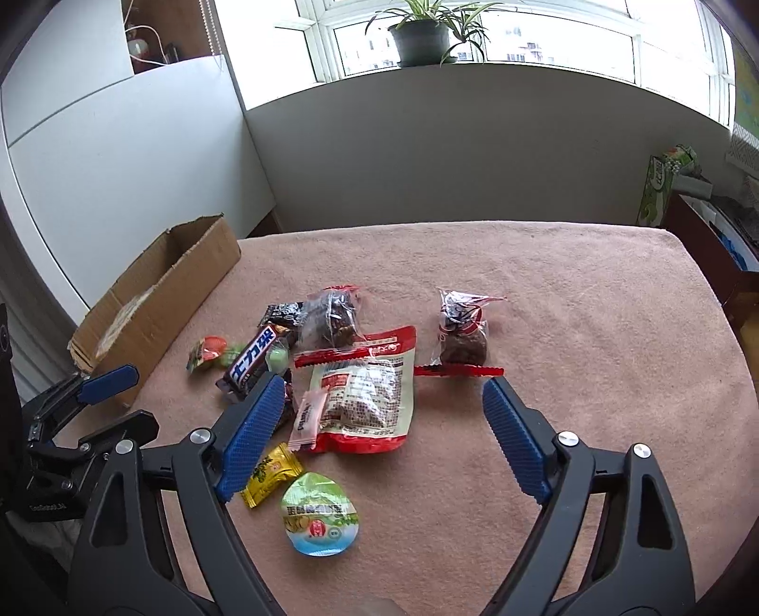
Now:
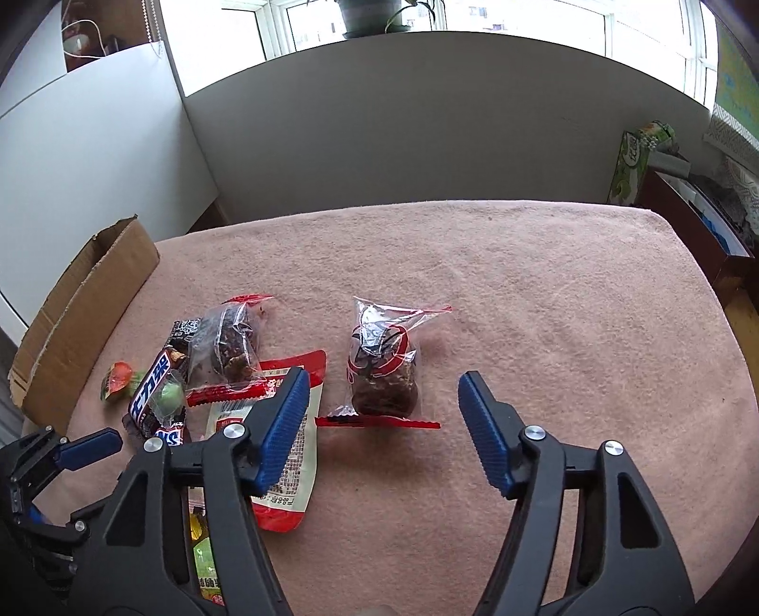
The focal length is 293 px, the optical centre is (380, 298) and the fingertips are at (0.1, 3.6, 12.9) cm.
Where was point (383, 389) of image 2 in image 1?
[466, 344]
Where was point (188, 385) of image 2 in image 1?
[297, 350]
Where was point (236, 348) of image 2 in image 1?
[344, 320]
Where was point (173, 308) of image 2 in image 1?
[263, 295]
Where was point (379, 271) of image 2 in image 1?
[450, 273]
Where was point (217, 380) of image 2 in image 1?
[325, 346]
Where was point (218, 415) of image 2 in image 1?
[323, 374]
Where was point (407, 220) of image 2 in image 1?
[468, 235]
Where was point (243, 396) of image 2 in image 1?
[348, 357]
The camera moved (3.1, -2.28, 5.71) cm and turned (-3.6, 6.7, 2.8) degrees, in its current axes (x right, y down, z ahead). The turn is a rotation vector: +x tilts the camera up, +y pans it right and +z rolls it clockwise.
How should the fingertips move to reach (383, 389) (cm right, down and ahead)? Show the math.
Same point in image 1: (466, 344)
Lens distortion: small
With the camera's turn undone = (466, 344) rotated by (3.6, -6.7, -2.8) degrees = (431, 321)
Shift in y = 321 − 389 = -68 px
Pixels from centre = 321 − 298 = 23 px
Depth = (focal length × move down − pixels from centre × move ahead) ÷ shift = (293 × (-2.28) − 23 × 5.71) ÷ (-68) = (-668.04 − 131.33) ÷ (-68) = -799.37 ÷ (-68) = 11.8 cm
Right of the camera = (x − centre x) × depth ÷ focal length = (383 − 380) × 11.8 ÷ 293 = 0.1 cm
Down from the camera = (y − centre y) × depth ÷ focal length = (389 − 298) × 11.8 ÷ 293 = 3.7 cm
From the fingertips = (right, down, depth) − fingertips = (0.1, 3.7, 11.8) − (0.1, 3.6, 12.9) = (0.0, 0.1, -1.1) cm
Is that point where the fingertips would close? yes
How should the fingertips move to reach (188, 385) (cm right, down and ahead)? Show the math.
Same point in image 1: (297, 350)
Lens distortion: too large to triangulate
Depth ≈ 13.8 cm
Right of the camera ≈ -11.3 cm
Down from the camera ≈ 5.1 cm
From the fingertips = (right, down, depth) − fingertips = (-11.3, 5.1, 13.8) − (0.1, 3.6, 12.9) = (-11.4, 1.5, 0.9) cm
Is that point where the fingertips would close? no
